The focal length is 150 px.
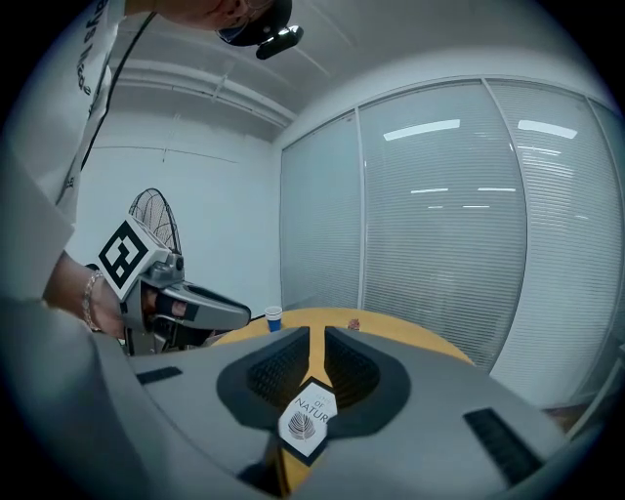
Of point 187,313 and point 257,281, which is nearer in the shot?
point 187,313

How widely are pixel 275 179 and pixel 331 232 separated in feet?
3.783

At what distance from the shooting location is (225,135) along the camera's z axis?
138.9cm

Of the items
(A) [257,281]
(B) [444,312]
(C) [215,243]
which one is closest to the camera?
(B) [444,312]

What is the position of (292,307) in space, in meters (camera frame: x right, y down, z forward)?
(-0.262, 0.677, 1.741)

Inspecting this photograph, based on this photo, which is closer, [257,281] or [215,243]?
[215,243]

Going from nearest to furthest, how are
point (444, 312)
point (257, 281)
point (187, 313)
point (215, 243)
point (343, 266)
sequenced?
point (187, 313) → point (444, 312) → point (343, 266) → point (215, 243) → point (257, 281)

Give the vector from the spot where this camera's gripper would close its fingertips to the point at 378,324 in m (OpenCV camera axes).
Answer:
(0.336, 0.318, 0.567)

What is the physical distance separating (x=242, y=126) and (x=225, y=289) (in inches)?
83.87

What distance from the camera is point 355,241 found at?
1.143 meters

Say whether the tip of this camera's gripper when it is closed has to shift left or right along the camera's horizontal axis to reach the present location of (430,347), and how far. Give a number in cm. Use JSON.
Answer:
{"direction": "right", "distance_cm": 48.8}

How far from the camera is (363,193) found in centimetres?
105.8

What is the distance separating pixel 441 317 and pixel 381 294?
17.74 inches

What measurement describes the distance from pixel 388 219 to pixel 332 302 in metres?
0.863

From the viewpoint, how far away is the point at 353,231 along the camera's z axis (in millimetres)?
1157

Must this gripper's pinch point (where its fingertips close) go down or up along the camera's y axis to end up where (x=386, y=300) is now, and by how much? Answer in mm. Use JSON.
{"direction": "down", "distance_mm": 303}

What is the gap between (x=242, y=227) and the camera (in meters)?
1.653

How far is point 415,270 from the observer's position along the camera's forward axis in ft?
2.804

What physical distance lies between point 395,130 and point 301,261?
1.466 meters

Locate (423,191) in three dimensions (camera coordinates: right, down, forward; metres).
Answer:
(0.704, -0.388, 0.783)

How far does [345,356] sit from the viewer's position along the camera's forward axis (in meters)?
0.080

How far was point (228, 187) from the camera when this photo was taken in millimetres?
1504

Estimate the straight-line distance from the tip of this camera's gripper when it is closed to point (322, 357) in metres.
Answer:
0.479

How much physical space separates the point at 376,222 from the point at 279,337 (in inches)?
42.85

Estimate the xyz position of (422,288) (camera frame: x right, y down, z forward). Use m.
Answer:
(0.708, 0.238, 0.823)

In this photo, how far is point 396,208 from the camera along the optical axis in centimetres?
91.5

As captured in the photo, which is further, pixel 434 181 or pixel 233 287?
pixel 233 287
